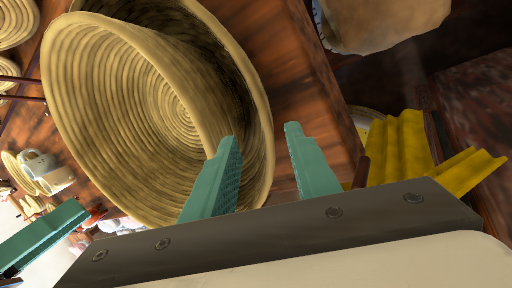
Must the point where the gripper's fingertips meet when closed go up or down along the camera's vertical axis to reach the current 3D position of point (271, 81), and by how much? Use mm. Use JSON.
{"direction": "up", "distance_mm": 78}

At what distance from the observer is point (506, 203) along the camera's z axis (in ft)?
1.022

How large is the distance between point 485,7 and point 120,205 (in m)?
1.223

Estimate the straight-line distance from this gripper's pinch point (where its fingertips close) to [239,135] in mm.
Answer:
110

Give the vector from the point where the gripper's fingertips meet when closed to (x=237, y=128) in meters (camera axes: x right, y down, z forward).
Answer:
(-0.027, -0.018, 0.100)

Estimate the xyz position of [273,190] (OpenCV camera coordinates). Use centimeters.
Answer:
(2.8, 7.5, 38.8)

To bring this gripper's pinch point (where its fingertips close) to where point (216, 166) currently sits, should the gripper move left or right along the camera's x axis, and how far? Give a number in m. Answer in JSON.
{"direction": "left", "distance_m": 0.027}

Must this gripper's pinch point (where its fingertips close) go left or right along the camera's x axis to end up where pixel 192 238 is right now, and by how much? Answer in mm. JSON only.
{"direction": "left", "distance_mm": 24}

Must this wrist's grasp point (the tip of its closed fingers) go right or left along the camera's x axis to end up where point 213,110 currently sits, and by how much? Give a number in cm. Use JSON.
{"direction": "left", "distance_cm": 4.7}

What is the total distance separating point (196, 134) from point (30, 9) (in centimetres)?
38.4

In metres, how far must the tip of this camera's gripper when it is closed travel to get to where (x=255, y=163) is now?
0.170

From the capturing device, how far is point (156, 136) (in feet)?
1.412

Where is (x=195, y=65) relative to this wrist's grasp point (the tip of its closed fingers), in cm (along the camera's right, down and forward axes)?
(-6.7, -7.9, 6.1)

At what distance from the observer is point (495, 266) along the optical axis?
43 millimetres

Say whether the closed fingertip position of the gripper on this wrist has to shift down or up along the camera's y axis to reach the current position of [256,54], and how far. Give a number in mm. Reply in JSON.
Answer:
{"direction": "up", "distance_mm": 110}

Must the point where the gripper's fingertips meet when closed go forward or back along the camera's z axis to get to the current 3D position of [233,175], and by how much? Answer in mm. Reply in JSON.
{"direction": "back", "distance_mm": 36}

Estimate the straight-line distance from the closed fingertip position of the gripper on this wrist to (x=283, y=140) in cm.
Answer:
15.4

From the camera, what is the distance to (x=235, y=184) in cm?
14.7

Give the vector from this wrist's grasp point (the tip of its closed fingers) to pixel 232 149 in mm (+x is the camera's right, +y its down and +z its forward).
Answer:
(-21, 4, -22)

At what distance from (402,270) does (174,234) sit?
0.198 feet
